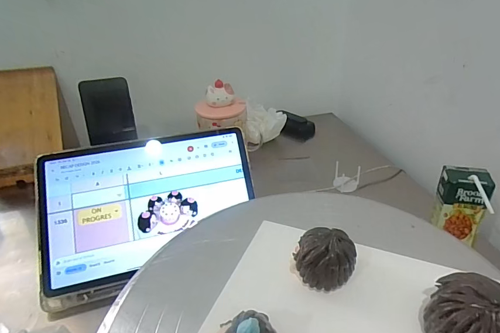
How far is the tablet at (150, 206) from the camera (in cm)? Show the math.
Endpoints: (37, 232), (255, 196)
Real size ~ 28.1 cm
Apparent size = sqrt((255 - 37)**2 + (232 - 196)**2) = 221 px
Focal length ~ 330 px
Distance from the camera = focal length * real size / apparent size = 330 * 28.1 / 221 = 42.0 cm
